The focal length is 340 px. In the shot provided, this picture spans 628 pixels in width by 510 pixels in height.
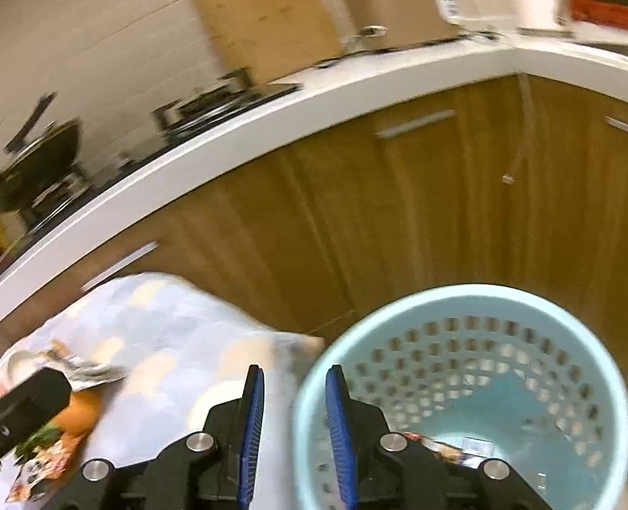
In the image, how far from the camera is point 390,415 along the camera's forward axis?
34.8 cm

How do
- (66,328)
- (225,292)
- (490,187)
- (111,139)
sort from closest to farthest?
1. (66,328)
2. (225,292)
3. (490,187)
4. (111,139)

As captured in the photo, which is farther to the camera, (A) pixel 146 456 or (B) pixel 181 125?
(B) pixel 181 125

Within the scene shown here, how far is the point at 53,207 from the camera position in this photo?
0.59 meters

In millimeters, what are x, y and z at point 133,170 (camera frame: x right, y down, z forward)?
(-259, -131, 439)

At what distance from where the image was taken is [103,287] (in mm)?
423

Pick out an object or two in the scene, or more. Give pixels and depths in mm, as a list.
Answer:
- light blue perforated trash basket (470, 401): 360 mm

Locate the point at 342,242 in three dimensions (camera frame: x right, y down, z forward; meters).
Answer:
(0.047, -0.020, 0.557)

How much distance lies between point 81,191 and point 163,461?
58.3cm

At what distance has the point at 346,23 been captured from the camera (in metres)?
0.84

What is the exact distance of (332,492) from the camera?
0.23 meters

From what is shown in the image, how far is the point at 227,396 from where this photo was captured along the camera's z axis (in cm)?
22.7

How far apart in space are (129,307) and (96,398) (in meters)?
0.13

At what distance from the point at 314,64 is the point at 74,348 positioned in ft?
2.87

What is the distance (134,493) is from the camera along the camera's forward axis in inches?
2.10

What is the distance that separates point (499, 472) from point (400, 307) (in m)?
0.25

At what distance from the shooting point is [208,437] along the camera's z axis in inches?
2.80

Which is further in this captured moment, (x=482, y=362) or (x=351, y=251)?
(x=351, y=251)
